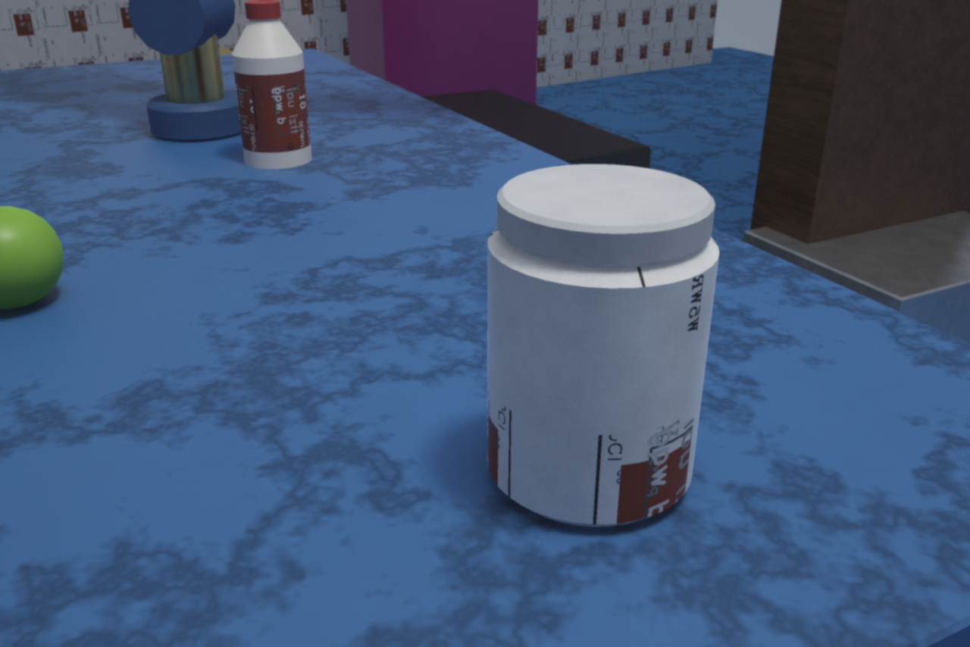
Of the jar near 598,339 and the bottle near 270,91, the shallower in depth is the jar.
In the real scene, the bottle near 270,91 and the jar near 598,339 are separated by 56.4 cm, point to point.
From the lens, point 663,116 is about 432.4 cm away.
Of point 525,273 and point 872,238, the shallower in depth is point 525,273.
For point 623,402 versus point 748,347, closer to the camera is point 623,402.
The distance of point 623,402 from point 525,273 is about 5.8 cm.
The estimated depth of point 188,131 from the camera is 88.5 cm.
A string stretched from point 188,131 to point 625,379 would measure 70.3 cm.
